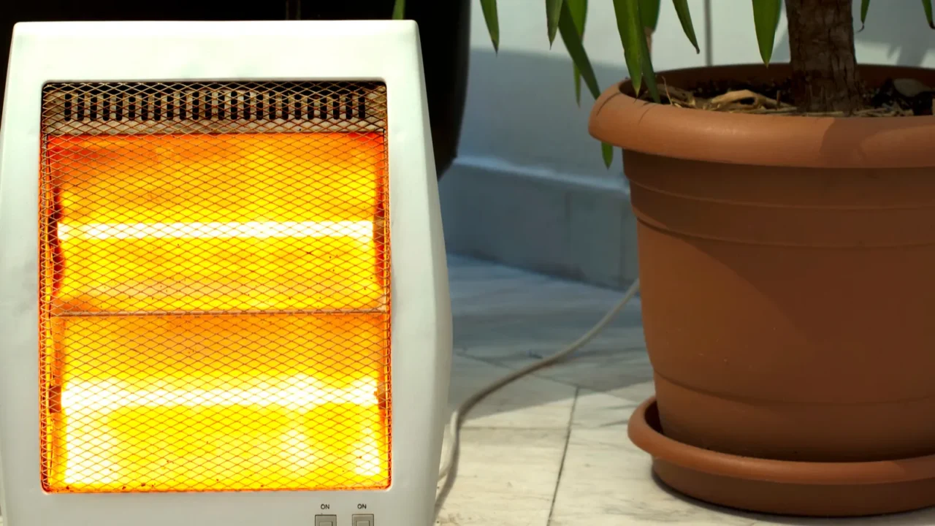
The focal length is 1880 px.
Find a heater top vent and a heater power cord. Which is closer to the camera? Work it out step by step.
Heater top vent: pixel (214, 107), depth ≈ 110.4 cm
Heater power cord: pixel (502, 382), depth ≈ 171.9 cm
Depths: 110.4 < 171.9
Closer to the camera: heater top vent
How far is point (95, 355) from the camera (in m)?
1.12
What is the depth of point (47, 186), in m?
1.10
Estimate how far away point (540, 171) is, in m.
2.24
